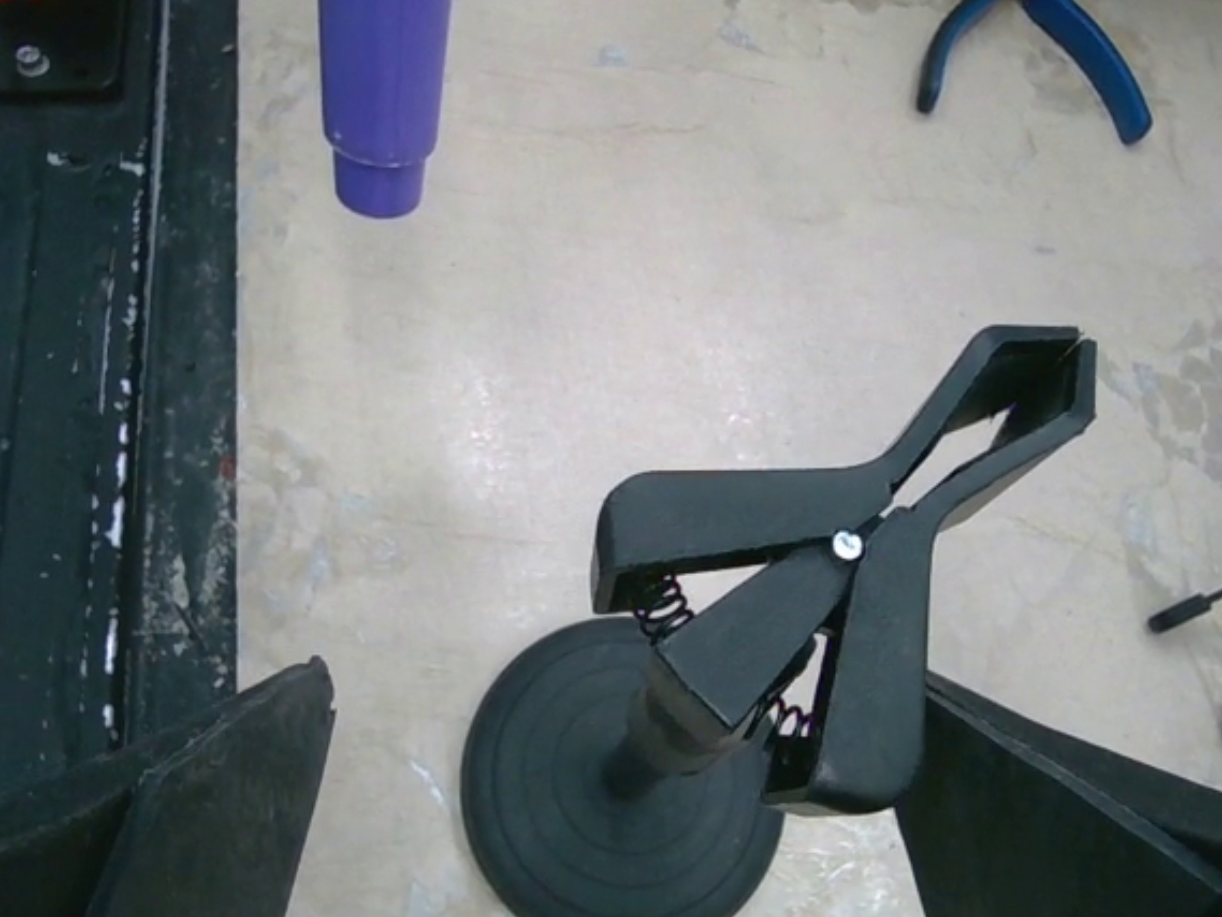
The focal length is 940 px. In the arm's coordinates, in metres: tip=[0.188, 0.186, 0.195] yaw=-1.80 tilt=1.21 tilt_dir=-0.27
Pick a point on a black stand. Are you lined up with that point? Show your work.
Black stand: at (615, 782)
Going straight down, the gripper lands at: (544, 810)
Offset right in the picture ≈ 0.023 m
Offset up in the picture ≈ 0.007 m
Picture right, in the arm's axes = (cos(yaw), sin(yaw)) = (cos(-1.80), sin(-1.80)) = (-0.227, -0.974)
Picture up, in the arm's axes = (-sin(yaw), cos(yaw)) = (0.974, -0.227)
Move = offset right × picture right + offset up × picture up = 0.023 × (-0.227, -0.974) + 0.007 × (0.974, -0.227) = (0.002, -0.024) m
Goal = tip + move = (0.188, 0.186) + (0.002, -0.024) = (0.190, 0.162) m
Length of the move = √(0.002² + (-0.024)²) = 0.024 m
Lined up (within 0.02 m)? 0.024 ≥ 0.02, so no
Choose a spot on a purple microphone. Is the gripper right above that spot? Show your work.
Purple microphone: at (381, 31)
Going straight down, the gripper lands at: (544, 810)
Offset right in the picture ≈ -0.052 m
Offset up in the picture ≈ 0.157 m
Picture right, in the arm's axes = (cos(yaw), sin(yaw)) = (cos(-1.80), sin(-1.80)) = (-0.227, -0.974)
Picture up, in the arm's axes = (-sin(yaw), cos(yaw)) = (0.974, -0.227)
Move = offset right × picture right + offset up × picture up = -0.052 × (-0.227, -0.974) + 0.157 × (0.974, -0.227) = (0.165, 0.015) m
Goal = tip + move = (0.188, 0.186) + (0.165, 0.015) = (0.353, 0.201) m
Length of the move = √(0.165² + 0.015²) = 0.166 m
Lined up (within 0.02 m)? 0.166 ≥ 0.02, so no
